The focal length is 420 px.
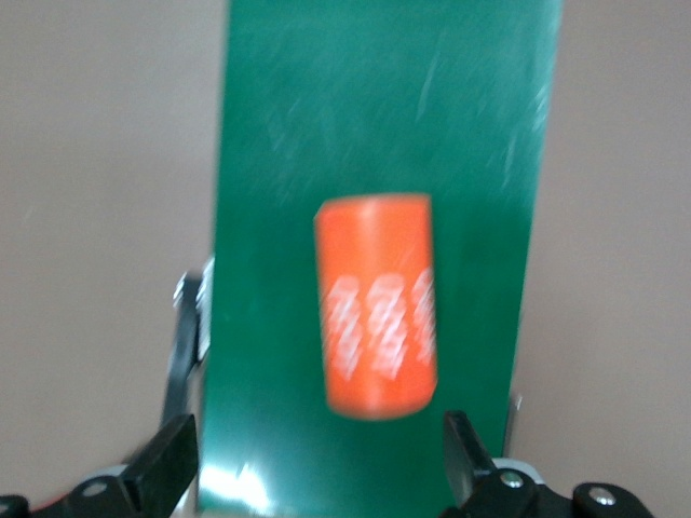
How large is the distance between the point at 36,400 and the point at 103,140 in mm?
178

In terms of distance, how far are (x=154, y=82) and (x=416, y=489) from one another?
0.278m

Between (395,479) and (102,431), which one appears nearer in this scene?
(395,479)

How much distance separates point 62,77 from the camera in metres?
0.257

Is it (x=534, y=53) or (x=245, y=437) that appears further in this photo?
(x=245, y=437)

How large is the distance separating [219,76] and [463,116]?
15.7 cm

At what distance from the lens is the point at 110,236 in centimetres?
26.6

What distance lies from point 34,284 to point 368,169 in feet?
0.767

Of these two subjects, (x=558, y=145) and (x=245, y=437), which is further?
(x=558, y=145)

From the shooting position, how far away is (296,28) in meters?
0.186

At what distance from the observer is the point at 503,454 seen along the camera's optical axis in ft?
0.677

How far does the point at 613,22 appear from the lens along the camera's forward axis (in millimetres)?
254

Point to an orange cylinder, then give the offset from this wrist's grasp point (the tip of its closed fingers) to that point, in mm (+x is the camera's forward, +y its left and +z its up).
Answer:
(376,304), offset (13, -22, 45)

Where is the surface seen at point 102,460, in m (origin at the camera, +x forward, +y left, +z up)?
(0.280, 0.167, -0.133)

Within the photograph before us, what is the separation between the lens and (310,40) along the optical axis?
0.613 ft

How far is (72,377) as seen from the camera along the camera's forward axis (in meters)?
0.275

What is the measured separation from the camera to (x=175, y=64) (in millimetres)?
257

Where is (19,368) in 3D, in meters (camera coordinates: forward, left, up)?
(0.274, 0.217, -0.069)
